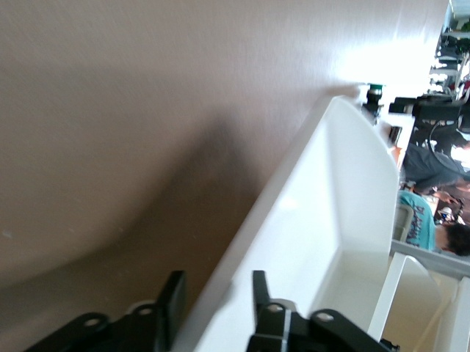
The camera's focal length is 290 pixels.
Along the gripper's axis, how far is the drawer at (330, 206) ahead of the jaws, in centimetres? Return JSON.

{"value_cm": 16.3}

